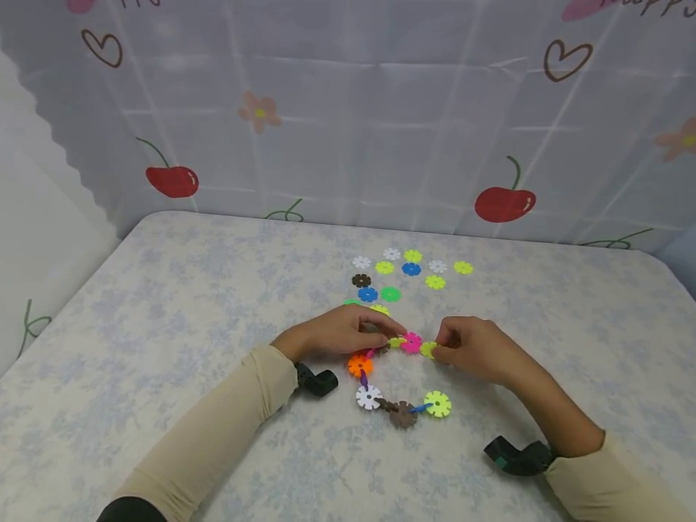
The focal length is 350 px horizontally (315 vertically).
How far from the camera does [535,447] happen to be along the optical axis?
37.5 cm

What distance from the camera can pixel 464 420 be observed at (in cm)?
43.4

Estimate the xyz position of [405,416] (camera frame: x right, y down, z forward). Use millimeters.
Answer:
(67, 203, 413)

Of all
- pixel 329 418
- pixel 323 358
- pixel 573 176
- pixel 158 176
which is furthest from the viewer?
pixel 158 176

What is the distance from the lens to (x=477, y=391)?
1.509 ft

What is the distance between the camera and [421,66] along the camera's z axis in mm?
462

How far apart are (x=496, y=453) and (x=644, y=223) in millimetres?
534

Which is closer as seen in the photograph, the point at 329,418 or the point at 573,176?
the point at 329,418

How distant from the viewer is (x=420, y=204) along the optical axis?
2.122ft

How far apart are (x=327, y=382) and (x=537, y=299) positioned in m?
0.375

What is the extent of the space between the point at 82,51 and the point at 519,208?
0.736m

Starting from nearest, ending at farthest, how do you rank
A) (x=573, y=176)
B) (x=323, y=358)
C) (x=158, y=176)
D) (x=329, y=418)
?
(x=329, y=418)
(x=323, y=358)
(x=573, y=176)
(x=158, y=176)

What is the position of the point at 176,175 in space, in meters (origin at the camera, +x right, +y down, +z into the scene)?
(-0.328, -0.183, 0.640)

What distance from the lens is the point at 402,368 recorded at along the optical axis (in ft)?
1.586

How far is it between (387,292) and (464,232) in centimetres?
22.4

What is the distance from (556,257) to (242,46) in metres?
0.629

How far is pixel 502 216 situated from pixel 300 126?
1.320 feet

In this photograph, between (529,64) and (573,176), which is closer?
(529,64)

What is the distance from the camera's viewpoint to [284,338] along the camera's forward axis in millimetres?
428

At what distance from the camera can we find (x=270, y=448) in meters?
0.398

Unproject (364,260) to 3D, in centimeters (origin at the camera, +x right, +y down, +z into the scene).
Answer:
(2.9, 0.0, 62.8)

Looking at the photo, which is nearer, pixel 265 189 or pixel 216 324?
pixel 216 324

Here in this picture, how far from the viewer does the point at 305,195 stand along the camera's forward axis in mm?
654
